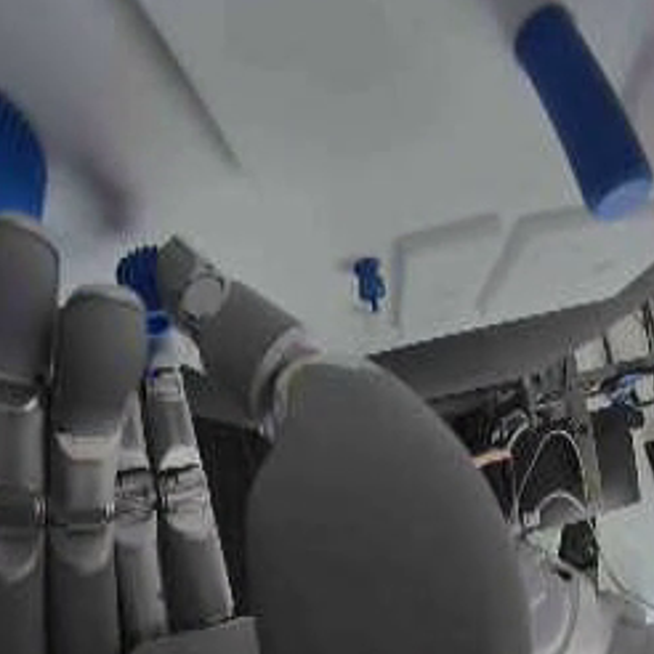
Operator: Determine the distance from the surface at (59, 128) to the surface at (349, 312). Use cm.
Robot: approximately 18.7 centimetres
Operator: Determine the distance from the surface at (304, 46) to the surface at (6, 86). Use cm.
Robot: approximately 7.1 centimetres
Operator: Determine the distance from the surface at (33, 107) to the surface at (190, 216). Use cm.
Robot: approximately 6.4 centimetres
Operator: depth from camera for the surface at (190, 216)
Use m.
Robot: approximately 0.124 metres
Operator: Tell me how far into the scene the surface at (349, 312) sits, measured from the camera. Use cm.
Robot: approximately 23.9 centimetres
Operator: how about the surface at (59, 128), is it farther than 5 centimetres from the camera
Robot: yes
